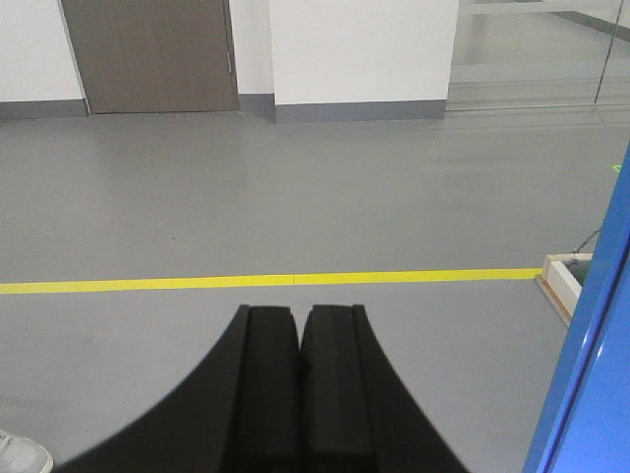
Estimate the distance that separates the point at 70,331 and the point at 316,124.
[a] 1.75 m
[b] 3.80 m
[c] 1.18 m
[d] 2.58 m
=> [a] 1.75 m
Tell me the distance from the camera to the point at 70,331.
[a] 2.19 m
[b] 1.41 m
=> [b] 1.41 m
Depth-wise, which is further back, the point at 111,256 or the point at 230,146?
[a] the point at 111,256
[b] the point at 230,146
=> [b] the point at 230,146
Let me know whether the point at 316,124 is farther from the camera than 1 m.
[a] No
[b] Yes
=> [b] Yes
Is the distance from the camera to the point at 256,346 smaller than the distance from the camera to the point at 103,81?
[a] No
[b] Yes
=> [b] Yes
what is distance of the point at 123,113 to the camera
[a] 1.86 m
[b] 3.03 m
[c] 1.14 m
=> [b] 3.03 m
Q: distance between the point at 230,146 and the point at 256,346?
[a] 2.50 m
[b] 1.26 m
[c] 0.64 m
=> [a] 2.50 m
